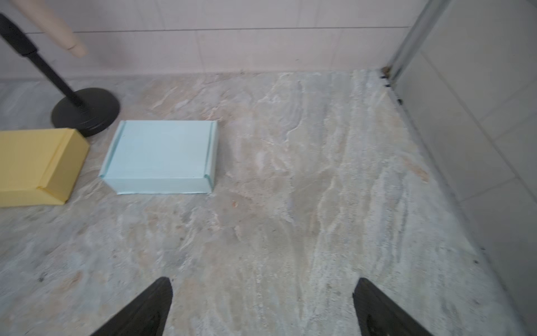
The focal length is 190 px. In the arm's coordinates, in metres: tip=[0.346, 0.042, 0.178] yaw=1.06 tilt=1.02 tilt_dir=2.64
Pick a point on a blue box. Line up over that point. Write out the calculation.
Blue box: pixel (162, 155)
Spot straight below the gripper: (257, 298)
Error right in the image: about -0.143 m
Error up in the image: about 0.173 m
Image right, in the arm's axes = (cos(yaw), sin(yaw)) = (cos(1.06), sin(1.06)) = (0.489, 0.872)
Image up, in the arm's axes = (-sin(yaw), cos(yaw)) = (-0.872, 0.489)
Move = error right * image right + error up * image up = -0.143 * (0.489, 0.872) + 0.173 * (-0.872, 0.489) = (-0.221, -0.040) m
New position = tip + move = (0.346, 0.042) + (-0.221, -0.040) = (0.125, 0.002) m
Length of the move = sqrt((-0.221)^2 + (-0.040)^2) = 0.225 m
Lined up already (within 0.02 m)? 0.225 >= 0.02, so no
